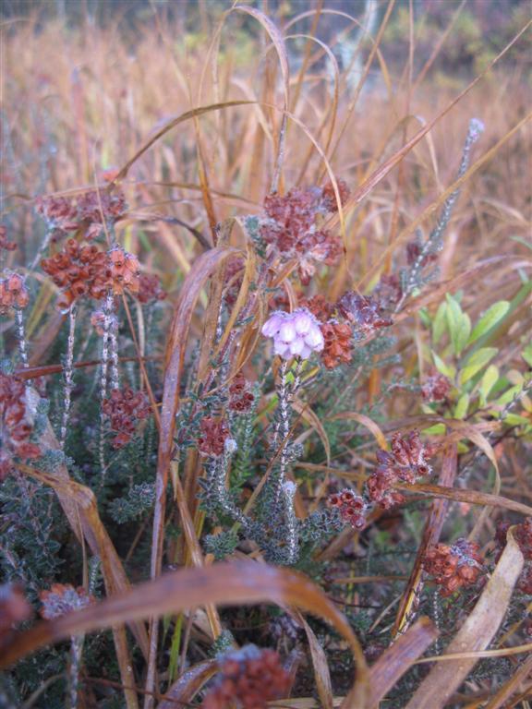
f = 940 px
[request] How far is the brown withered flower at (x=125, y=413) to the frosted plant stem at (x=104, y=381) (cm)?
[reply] about 1.7 cm
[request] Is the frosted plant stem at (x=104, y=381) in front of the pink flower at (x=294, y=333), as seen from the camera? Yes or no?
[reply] no
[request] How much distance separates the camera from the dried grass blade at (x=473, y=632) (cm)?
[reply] about 30.8 cm
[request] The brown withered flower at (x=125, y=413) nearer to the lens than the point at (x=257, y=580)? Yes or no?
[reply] no
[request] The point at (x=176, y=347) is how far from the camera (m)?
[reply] about 0.316 m
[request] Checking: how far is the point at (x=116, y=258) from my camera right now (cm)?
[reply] about 30.9 cm
